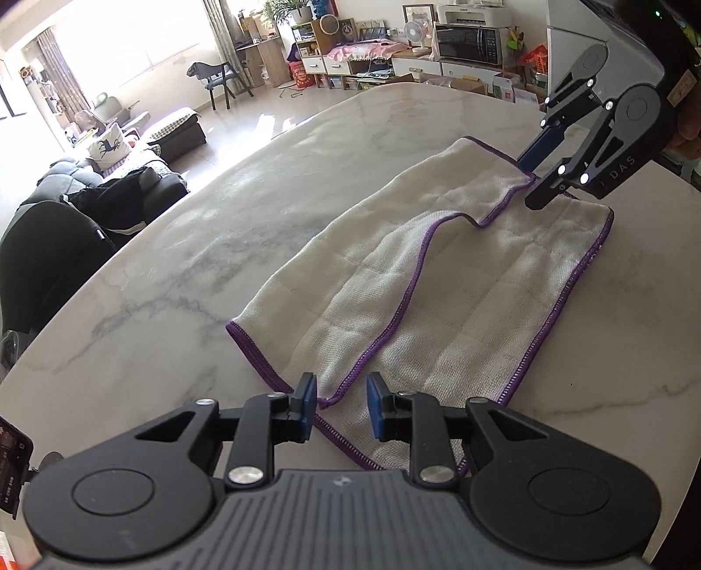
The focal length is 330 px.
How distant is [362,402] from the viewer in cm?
16.9

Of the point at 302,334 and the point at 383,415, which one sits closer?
the point at 383,415

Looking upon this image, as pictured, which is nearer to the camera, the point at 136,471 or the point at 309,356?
the point at 136,471

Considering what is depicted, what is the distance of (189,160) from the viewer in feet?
8.319

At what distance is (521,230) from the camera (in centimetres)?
21.4

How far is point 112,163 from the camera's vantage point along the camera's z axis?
2.163 m

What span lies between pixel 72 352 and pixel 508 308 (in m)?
0.411

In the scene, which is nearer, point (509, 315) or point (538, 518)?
point (538, 518)

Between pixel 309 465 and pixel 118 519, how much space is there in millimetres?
132

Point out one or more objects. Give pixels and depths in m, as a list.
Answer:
- marble table (197,272): 0.282 m
- cream towel (416,298): 0.202 m

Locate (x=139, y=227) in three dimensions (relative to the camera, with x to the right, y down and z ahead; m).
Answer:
(-0.653, -0.239, 0.893)

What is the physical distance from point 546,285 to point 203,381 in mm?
242

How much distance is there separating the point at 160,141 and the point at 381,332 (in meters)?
3.118

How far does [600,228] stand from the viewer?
19.7 cm

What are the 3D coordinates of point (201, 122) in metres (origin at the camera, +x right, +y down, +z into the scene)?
(-1.717, -2.206, 3.311)

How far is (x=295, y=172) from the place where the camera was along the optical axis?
0.348 m

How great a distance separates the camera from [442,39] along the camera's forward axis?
1542mm

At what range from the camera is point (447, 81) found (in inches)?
61.82
